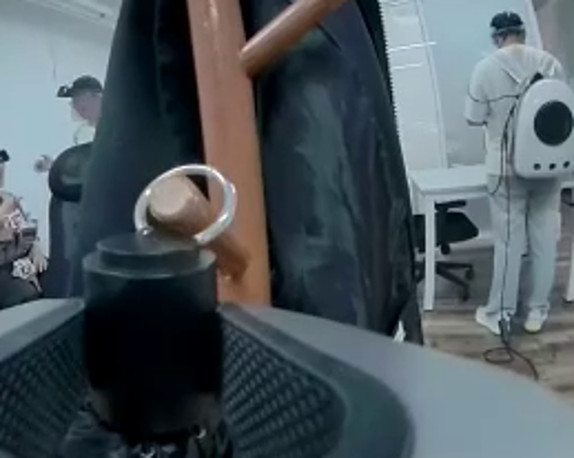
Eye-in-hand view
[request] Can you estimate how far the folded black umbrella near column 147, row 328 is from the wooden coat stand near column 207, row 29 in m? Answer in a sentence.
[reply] My estimate is 0.160 m.
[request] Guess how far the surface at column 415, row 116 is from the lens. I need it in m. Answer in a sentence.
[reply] I'd say 3.467 m.
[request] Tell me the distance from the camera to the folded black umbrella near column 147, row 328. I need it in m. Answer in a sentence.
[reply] The depth is 0.087 m.
